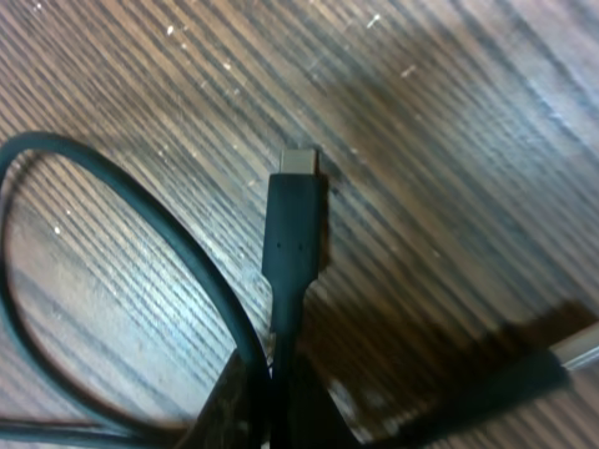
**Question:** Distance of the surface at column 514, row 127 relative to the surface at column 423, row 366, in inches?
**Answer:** Just about 2.2in.

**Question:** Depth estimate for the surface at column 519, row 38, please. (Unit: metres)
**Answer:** Looks like 0.080m.

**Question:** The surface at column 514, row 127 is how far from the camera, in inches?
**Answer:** Approximately 3.3in.

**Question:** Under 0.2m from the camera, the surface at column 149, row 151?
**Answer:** yes

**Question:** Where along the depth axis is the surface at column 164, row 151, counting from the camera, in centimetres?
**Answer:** About 10.1cm from the camera.

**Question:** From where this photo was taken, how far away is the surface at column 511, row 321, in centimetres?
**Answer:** Somewhere near 9.0cm.

